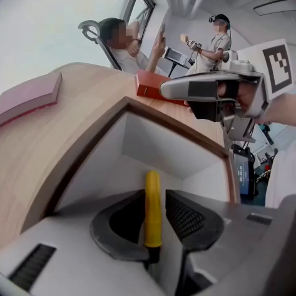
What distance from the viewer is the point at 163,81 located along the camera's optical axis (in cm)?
30.0

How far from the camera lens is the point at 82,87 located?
8.46 inches

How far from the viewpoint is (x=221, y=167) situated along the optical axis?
8.4 centimetres

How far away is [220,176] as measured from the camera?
8.1 centimetres

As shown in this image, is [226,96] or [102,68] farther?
[102,68]

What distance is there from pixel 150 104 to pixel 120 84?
5.08 inches

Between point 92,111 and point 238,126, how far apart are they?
10.74 inches

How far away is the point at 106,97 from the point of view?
0.22 metres

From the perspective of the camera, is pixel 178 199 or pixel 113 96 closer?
pixel 178 199

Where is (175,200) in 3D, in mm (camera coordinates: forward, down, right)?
(77, 47, 24)

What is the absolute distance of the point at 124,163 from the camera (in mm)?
143

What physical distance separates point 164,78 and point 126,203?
1.405 ft

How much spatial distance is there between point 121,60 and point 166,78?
0.41 m

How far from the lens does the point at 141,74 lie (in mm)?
281

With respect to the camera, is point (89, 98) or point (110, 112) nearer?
point (110, 112)

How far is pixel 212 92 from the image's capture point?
0.09 meters

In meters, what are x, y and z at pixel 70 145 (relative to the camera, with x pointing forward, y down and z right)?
(0.133, -0.003, -0.129)
